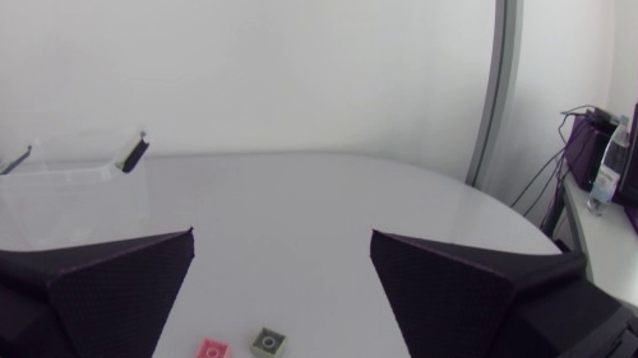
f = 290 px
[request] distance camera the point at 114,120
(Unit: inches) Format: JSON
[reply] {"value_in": 25.1}
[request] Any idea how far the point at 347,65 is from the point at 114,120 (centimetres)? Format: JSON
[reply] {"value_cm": 65.0}
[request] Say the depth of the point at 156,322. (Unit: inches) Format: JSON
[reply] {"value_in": 2.6}
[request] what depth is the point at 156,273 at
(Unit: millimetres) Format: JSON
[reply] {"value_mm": 68}
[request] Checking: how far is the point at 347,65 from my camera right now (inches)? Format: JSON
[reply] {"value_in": 27.7}
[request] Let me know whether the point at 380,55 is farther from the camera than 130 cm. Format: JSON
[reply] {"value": false}
